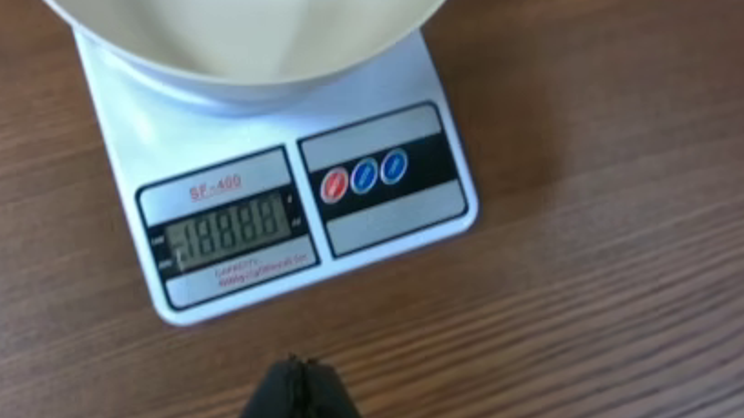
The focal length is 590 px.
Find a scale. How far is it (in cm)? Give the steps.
Position in the image: (281, 196)
Edges: (118, 184), (439, 87)
Size in the image = sqrt((439 - 118)^2 + (184 - 87)^2) = 335 px
Actual size ≈ 15.0 cm
Distance from the camera = focal length * actual size / size in the image = 590 * 15.0 / 335 = 26.4 cm
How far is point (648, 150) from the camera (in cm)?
30.4
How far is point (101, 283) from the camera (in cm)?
26.4
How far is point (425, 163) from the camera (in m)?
0.269
